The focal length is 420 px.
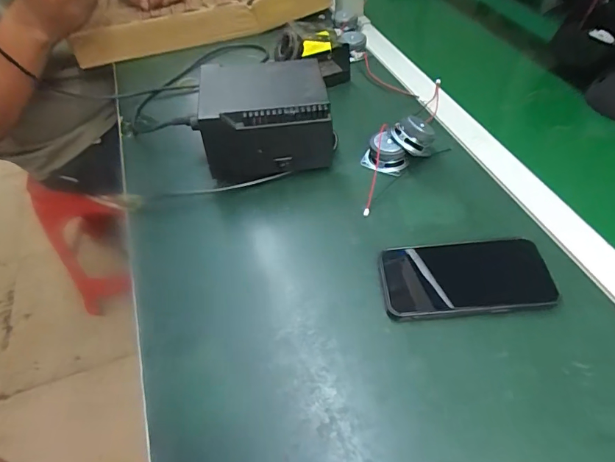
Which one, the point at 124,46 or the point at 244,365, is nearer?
the point at 244,365

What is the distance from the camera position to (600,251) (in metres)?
0.394

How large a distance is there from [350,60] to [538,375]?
1.644ft

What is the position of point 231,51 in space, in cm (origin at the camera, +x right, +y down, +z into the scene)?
(-12.8, -30.1, 70.3)

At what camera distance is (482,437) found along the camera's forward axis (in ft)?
0.986

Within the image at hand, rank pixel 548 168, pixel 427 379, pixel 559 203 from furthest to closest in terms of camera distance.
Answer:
pixel 548 168
pixel 559 203
pixel 427 379

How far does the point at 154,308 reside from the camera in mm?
391

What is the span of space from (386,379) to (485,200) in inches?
8.88

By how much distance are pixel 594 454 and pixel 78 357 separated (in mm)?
1236

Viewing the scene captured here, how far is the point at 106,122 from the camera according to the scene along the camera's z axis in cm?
85.3

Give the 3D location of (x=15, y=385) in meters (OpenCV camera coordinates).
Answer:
(-0.788, 0.419, 1.132)

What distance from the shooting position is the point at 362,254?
40.8 cm

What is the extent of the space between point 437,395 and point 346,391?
0.069m

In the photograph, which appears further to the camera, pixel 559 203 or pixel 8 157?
pixel 8 157

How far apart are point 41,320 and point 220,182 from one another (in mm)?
1070

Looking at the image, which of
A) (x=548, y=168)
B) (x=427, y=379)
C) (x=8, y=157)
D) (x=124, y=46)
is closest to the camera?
(x=427, y=379)

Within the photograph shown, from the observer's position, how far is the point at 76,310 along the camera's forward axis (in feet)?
4.069

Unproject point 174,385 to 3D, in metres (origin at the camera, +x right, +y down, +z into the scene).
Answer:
(-0.108, 0.126, 0.341)

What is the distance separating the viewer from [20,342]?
47.22 inches

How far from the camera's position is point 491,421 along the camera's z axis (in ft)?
1.007

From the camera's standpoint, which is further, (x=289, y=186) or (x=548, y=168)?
(x=548, y=168)

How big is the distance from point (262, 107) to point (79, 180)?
658 millimetres

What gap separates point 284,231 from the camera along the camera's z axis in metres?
0.459
